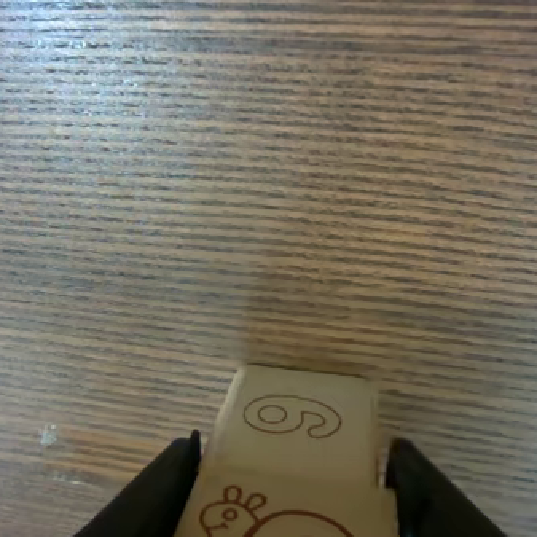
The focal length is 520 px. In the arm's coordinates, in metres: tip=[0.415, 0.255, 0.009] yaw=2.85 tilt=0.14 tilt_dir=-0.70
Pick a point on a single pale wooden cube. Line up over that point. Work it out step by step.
Single pale wooden cube: pixel (301, 450)
Spot straight below the gripper: (305, 397)
Offset right in the picture ≈ 0.002 m
Offset up in the picture ≈ 0.009 m, after correcting for the viewing angle (in raw pixels, the point is below the landing spot)
Picture right, in the arm's axes = (cos(yaw), sin(yaw)) = (cos(2.85), sin(2.85)) = (-0.958, 0.287)
Picture up, in the arm's axes = (-sin(yaw), cos(yaw)) = (-0.287, -0.958)
Move = offset right × picture right + offset up × picture up = 0.002 × (-0.958, 0.287) + 0.009 × (-0.287, -0.958) = (-0.004, -0.008) m
Goal = tip + move = (0.415, 0.255) + (-0.004, -0.008) = (0.411, 0.247) m
Length of the move = √((-0.004)² + (-0.008)²) = 0.009 m
Lined up before the move (within 0.02 m)? 0.009 < 0.02, so yes
